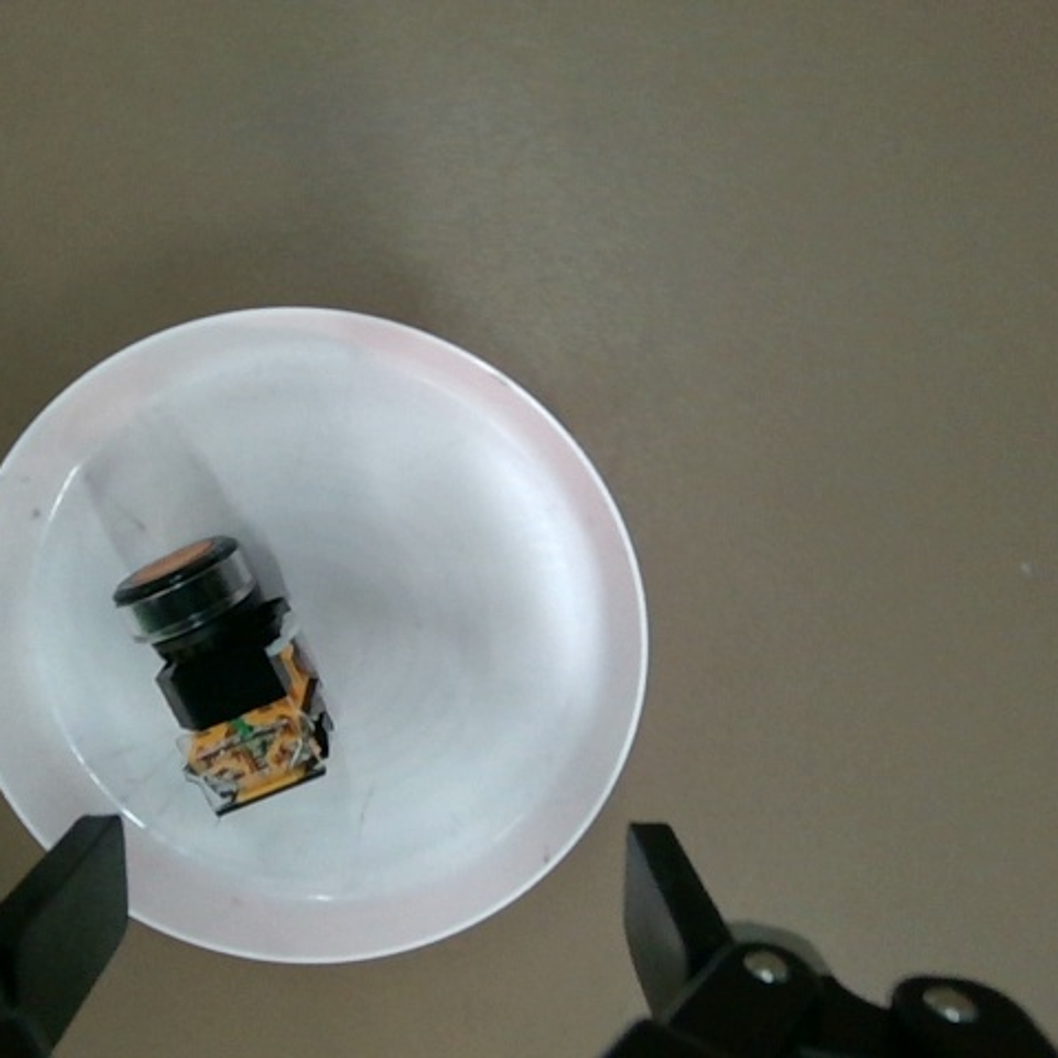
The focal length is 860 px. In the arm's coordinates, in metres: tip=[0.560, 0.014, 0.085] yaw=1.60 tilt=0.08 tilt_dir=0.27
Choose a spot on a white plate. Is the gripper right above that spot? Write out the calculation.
White plate: pixel (441, 538)
Where the gripper would land: (393, 681)
Gap right in the picture ≈ 0.015 m
Gap up in the picture ≈ 0.042 m
Picture right, in the arm's axes = (cos(yaw), sin(yaw)) = (cos(1.60), sin(1.60)) = (-0.029, 1.000)
Picture up, in the arm's axes = (-sin(yaw), cos(yaw)) = (-1.000, -0.029)
Move = gap right × picture right + gap up × picture up = 0.015 × (-0.029, 1.000) + 0.042 × (-1.000, -0.029) = (-0.042, 0.014) m
Target = tip + move = (0.560, 0.014) + (-0.042, 0.014) = (0.518, 0.028) m
Distance to move = √((-0.042)² + 0.014²) = 0.044 m
Lined up (within 0.02 m)? 0.044 ≥ 0.02, so no
